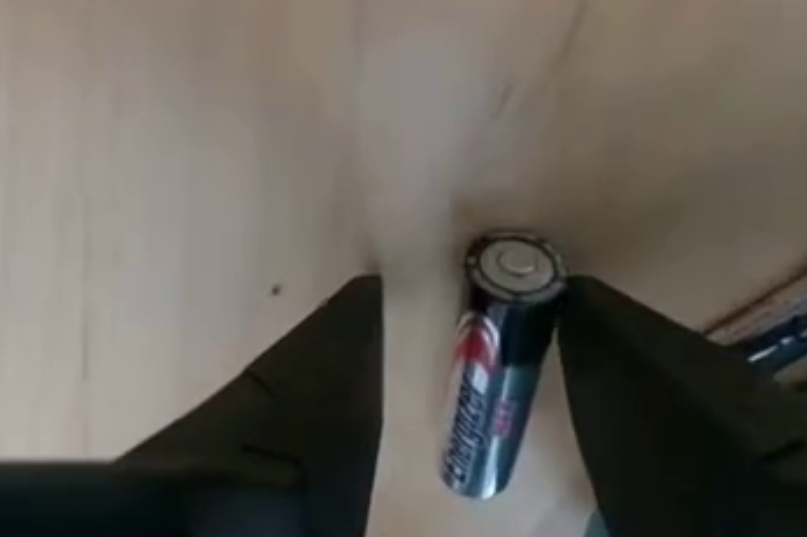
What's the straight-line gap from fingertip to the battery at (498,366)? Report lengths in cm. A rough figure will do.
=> 1 cm
